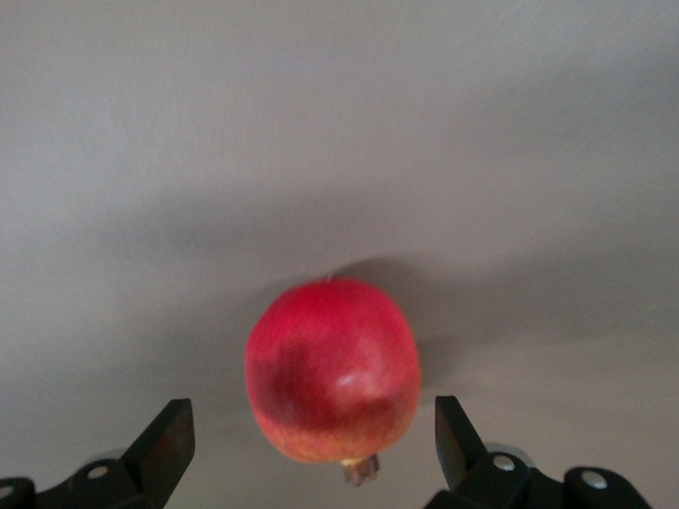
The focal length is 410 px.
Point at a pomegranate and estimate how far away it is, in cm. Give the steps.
Pixel: (333, 366)
Endpoints: (297, 459), (368, 285)
Apparent span = √((368 - 297)² + (459 - 285)²) = 188 px
True span ≈ 7.8 cm
Depth = focal length × true span / apparent span = 410 × 7.8 / 188 = 17.0 cm
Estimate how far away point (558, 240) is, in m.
0.196
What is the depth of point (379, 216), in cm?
20.2
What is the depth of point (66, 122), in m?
0.206
